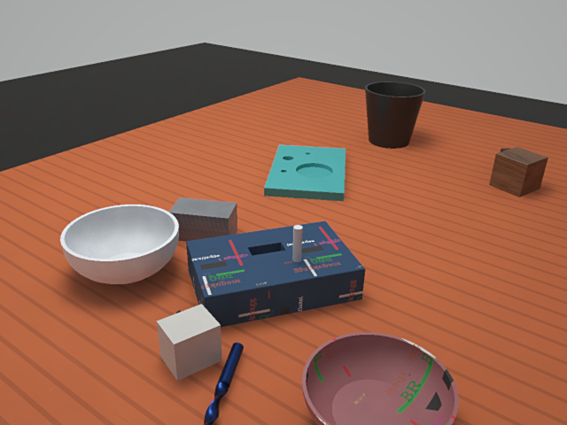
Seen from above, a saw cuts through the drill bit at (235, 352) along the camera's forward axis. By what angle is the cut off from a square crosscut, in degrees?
79°
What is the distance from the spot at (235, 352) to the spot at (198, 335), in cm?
3.3 cm
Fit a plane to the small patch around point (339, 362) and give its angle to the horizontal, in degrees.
48°
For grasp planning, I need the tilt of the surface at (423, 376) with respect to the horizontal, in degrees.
50°
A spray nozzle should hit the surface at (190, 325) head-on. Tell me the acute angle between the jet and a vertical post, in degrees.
0°
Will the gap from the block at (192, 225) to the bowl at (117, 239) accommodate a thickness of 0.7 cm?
yes
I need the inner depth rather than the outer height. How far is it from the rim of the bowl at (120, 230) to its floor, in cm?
3.7 cm
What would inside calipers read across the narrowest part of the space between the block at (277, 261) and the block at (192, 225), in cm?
3.0 cm
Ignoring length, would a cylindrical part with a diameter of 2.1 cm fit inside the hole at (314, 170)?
yes
